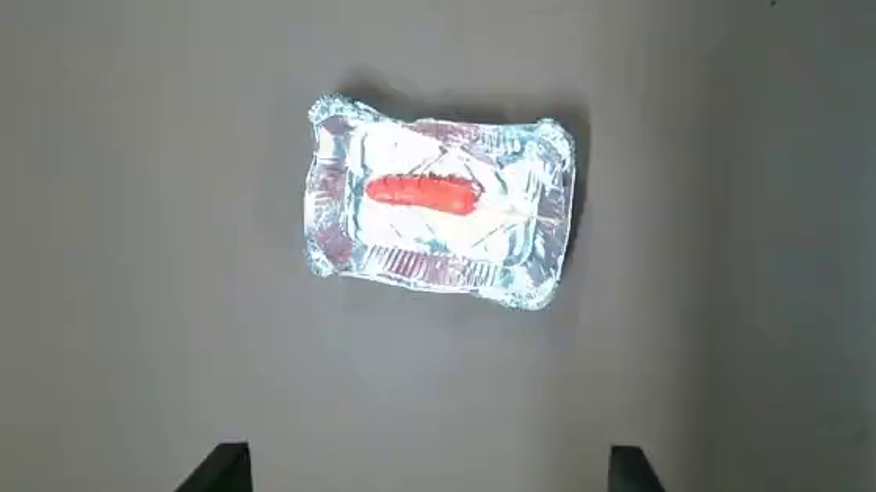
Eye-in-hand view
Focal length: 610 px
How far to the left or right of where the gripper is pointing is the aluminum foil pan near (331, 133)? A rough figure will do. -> left by 114 mm
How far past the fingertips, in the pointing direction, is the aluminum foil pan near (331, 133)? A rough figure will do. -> 380 mm
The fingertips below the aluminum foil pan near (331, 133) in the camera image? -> yes
